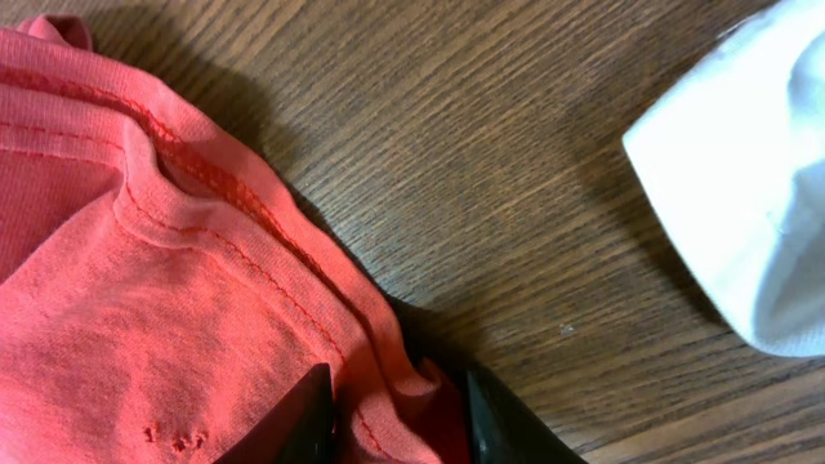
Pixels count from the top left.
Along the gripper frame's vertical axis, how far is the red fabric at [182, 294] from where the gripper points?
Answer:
up by 13 mm
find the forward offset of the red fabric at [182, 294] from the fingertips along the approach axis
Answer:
roughly 16 mm
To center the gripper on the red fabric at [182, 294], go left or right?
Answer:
left
